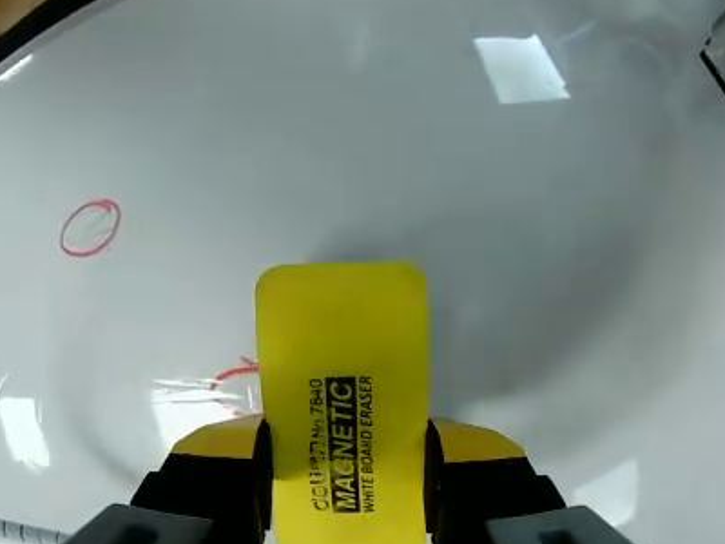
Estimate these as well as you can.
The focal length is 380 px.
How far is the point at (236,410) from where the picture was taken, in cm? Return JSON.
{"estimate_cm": 13.9}
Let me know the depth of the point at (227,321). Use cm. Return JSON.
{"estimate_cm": 14.1}
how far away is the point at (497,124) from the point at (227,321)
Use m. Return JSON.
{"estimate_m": 0.135}
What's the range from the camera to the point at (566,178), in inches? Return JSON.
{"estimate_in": 5.5}
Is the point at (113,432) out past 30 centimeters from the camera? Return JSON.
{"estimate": false}
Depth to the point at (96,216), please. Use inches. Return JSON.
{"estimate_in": 5.7}
